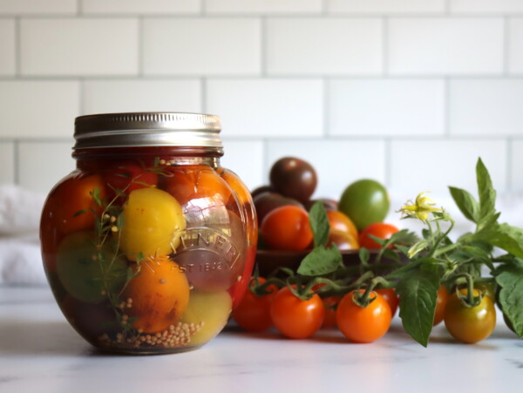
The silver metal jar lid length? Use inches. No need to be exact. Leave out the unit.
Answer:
3
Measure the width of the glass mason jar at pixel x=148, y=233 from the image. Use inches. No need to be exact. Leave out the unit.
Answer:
4
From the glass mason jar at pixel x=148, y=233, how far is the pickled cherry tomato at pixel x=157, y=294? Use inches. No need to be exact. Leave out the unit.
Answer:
1
